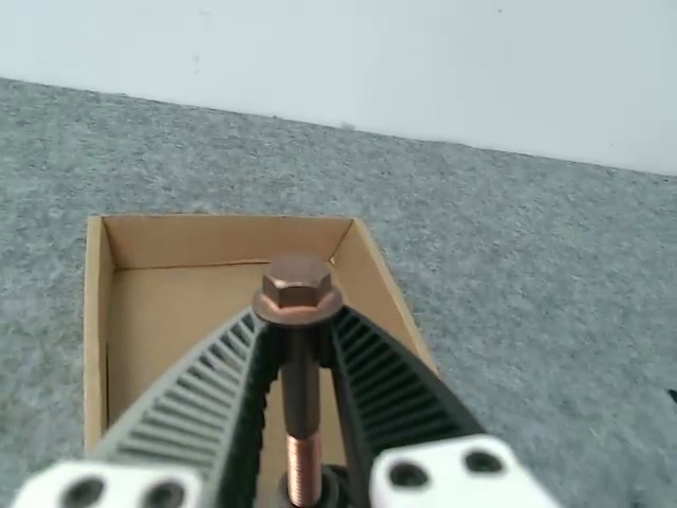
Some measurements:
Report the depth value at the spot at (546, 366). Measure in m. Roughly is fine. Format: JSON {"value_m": 0.32}
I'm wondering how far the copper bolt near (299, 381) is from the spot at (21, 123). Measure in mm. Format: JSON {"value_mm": 310}
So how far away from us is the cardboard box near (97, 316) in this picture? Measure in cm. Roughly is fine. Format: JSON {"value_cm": 20}
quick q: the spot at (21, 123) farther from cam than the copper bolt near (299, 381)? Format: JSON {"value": true}
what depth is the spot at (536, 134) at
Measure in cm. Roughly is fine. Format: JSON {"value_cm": 52}
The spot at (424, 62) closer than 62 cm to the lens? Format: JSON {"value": true}
